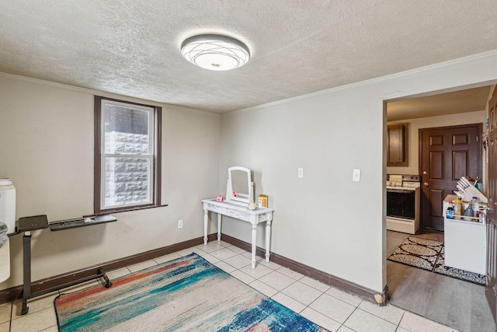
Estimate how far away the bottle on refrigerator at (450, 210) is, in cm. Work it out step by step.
Edge pixels: (449, 200), (450, 219)
True size ≈ 24.0 cm
Size in the image = √((450 - 449)² + (219 - 200)²) = 19 px
Focal length ≈ 240 px
Depth = focal length · true size / size in the image = 240 · 24.0 / 19 = 303.2 cm
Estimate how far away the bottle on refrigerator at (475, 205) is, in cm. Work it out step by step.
Edge pixels: (473, 196), (475, 214)
True size ≈ 22.7 cm
Size in the image = √((475 - 473)² + (214 - 196)²) = 18 px
Depth = focal length · true size / size in the image = 240 · 22.7 / 18 = 302.7 cm
